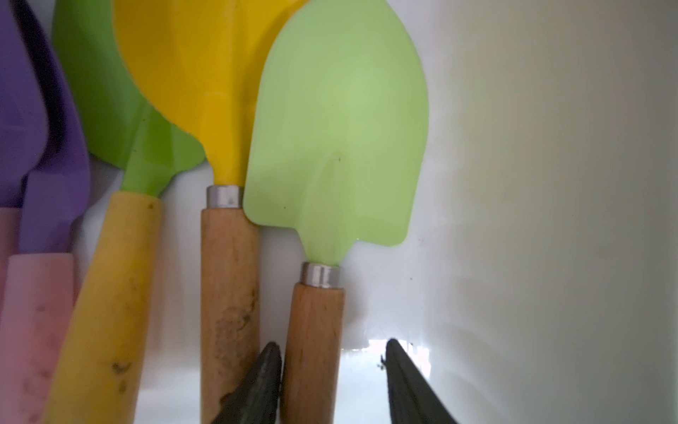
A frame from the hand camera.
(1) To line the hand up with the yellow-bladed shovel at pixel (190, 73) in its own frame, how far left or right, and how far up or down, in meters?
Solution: left: 0.050, up: 0.092
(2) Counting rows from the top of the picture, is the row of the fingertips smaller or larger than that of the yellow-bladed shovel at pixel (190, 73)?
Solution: larger
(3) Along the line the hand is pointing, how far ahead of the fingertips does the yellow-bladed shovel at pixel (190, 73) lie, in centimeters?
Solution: 3.3
